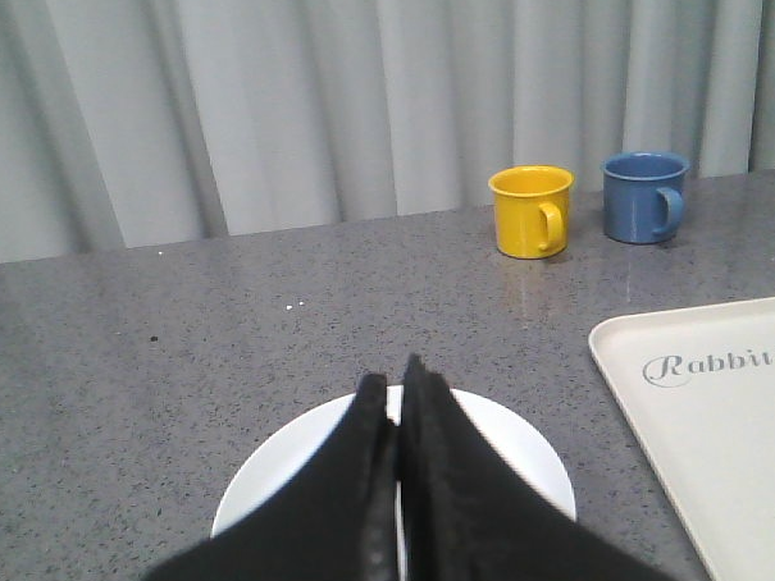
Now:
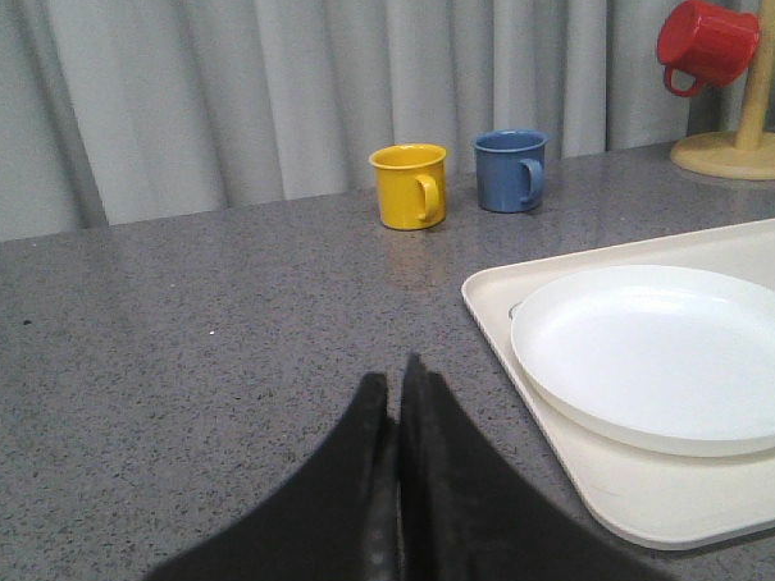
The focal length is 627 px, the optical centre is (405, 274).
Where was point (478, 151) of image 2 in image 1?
[608, 176]
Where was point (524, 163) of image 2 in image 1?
[661, 192]
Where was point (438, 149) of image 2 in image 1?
[564, 173]
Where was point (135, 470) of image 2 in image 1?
hidden
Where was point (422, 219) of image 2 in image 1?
[542, 249]
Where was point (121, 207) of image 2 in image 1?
[240, 217]
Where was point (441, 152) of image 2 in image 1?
[567, 178]
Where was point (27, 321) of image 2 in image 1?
[154, 338]
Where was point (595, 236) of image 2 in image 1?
[740, 279]
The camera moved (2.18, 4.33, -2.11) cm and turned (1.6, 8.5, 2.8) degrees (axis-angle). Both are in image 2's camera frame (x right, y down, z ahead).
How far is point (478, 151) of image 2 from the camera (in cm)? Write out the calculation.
Same point in image 1: (608, 176)
Lens distortion: small
Without the rotation = (608, 176) rotated by (-1.6, -8.5, -2.8) degrees = (504, 190)
Disparity in y = 190 − 151 = 39 px
Pixels from centre = 190 − 274 = -84 px
Depth = (focal length × move down − pixels from centre × move ahead) / disparity = (627 × 4.33 − (-84) × (-2.11)) / 39 = (2714.91 − 177.24) / 39 = 2537.67 / 39 = 65.1 cm
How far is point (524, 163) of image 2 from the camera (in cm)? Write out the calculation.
Same point in image 1: (661, 192)
Lens distortion: small
Without the rotation = (661, 192) rotated by (-1.6, -8.5, -2.8) degrees = (554, 204)
Disparity in y = 204 − 163 = 41 px
Pixels from centre = 204 − 274 = -70 px
Depth = (focal length × move down − pixels from centre × move ahead) / disparity = (627 × 4.33 − (-70) × (-2.11)) / 41 = (2714.91 − 147.7) / 41 = 2567.21 / 41 = 62.6 cm
